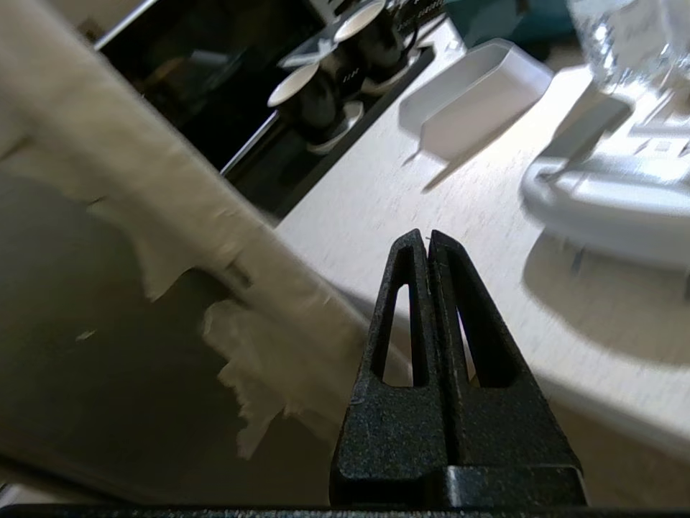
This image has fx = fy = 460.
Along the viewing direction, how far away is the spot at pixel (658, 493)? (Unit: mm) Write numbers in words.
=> Two hundred twenty-nine millimetres
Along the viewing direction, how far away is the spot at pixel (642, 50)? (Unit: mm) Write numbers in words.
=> Three hundred fifty-four millimetres
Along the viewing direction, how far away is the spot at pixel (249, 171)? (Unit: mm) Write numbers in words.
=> Eight hundred ten millimetres
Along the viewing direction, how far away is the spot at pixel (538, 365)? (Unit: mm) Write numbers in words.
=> Two hundred eighty-four millimetres
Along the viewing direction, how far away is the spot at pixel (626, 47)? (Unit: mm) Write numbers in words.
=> Three hundred fifty-nine millimetres
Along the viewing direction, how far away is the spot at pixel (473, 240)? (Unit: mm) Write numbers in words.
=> Three hundred ninety millimetres
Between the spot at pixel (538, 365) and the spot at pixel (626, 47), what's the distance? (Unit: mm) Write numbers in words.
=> Two hundred seventy-four millimetres
